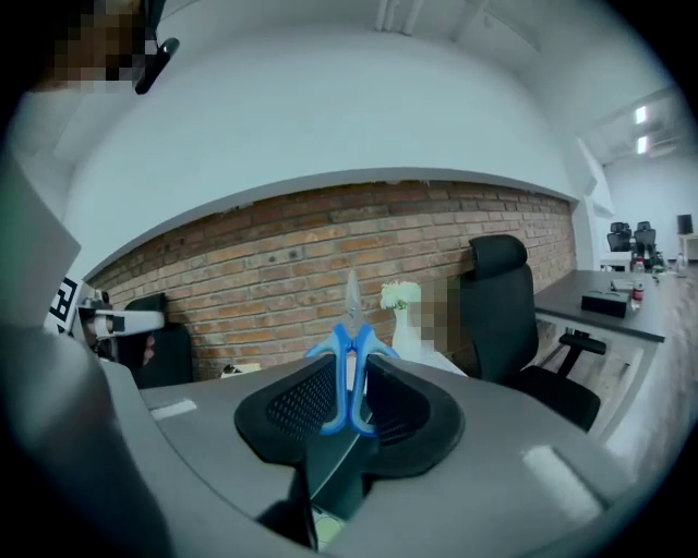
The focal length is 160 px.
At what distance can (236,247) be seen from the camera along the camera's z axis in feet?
1.870

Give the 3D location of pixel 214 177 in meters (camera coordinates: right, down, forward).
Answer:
(-0.476, -0.342, 0.421)

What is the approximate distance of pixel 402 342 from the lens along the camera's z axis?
1.680 ft

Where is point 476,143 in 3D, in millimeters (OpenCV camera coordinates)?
(559, -589, 502)

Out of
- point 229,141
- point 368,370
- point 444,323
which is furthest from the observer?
point 444,323

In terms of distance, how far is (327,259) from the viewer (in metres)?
0.604

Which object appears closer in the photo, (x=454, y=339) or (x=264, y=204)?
(x=264, y=204)

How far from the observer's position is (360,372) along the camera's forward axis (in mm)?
100

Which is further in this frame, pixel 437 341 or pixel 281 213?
pixel 437 341

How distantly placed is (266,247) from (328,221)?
0.259 meters

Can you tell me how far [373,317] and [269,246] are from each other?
1.592 feet

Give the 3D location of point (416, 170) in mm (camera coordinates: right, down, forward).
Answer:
(233, -373, 504)

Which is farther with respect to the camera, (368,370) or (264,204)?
(264,204)

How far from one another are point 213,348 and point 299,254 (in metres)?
0.589

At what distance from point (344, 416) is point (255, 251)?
63.7cm

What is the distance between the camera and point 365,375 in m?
0.099

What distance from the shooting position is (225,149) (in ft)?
1.373

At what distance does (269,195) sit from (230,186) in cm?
13.8

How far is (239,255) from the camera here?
1.879ft

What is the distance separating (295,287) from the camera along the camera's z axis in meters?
0.597

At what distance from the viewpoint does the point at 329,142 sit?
0.454 meters

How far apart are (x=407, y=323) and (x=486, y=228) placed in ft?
2.114

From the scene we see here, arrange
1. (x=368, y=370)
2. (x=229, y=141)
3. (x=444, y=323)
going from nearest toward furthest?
(x=368, y=370) → (x=229, y=141) → (x=444, y=323)
